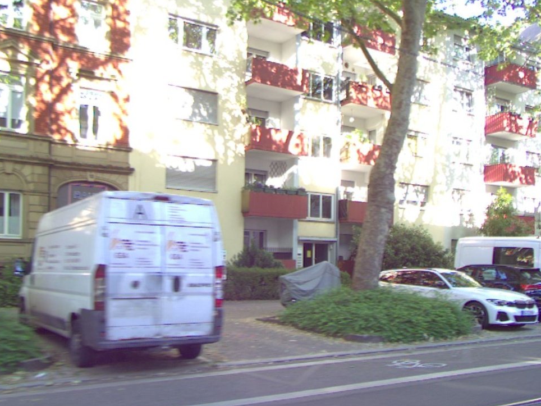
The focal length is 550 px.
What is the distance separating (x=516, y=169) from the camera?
3431 centimetres

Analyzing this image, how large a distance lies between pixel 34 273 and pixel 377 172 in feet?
26.7

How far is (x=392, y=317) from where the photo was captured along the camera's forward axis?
1168cm

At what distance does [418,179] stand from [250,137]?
37.7 ft

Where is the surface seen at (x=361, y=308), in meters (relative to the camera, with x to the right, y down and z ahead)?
(1.92, 2.15, 11.79)

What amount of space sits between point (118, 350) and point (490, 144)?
32.1 meters

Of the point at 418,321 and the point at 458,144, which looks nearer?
the point at 418,321

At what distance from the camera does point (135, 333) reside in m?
7.50

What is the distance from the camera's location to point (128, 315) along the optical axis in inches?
291

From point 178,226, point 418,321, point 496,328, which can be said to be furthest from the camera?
point 496,328

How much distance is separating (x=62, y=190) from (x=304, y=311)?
37.9ft

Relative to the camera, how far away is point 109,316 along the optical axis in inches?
285

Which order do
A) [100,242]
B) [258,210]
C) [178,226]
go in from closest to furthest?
[100,242]
[178,226]
[258,210]

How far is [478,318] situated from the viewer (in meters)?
13.8

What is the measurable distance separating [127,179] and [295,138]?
314 inches

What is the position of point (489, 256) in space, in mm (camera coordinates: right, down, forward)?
(7238, 1751, 19047)

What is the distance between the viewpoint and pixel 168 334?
7753 millimetres

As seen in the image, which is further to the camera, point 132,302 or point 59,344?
point 59,344

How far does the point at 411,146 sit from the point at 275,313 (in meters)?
19.7

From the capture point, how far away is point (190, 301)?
7.96 metres

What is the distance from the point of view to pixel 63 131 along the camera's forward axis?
20.1 m

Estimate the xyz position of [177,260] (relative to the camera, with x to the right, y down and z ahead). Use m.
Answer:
(-1.36, 0.80, 7.90)
